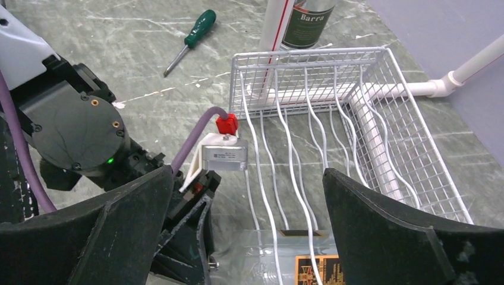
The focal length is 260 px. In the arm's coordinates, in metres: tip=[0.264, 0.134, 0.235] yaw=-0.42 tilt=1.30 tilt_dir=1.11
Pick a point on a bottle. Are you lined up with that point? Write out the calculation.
Bottle: pixel (308, 15)
Spot straight below the gripper: (228, 223)
Offset right in the picture ~ 0.106 m
Offset up in the picture ~ 0.298 m
Picture right, in the arm's axes = (cos(yaw), sin(yaw)) = (cos(-0.42), sin(-0.42)) = (0.913, -0.408)
Picture up, in the arm's axes = (-sin(yaw), cos(yaw)) = (0.408, 0.913)
Move = offset right * picture right + offset up * picture up = 0.106 * (0.913, -0.408) + 0.298 * (0.408, 0.913) = (0.218, 0.229) m
Goal = tip + move = (0.264, 0.134) + (0.218, 0.229) = (0.482, 0.363) m
Length of the move = sqrt(0.218**2 + 0.229**2) = 0.316 m
Lined up (within 0.02 m)? 0.316 >= 0.02, so no
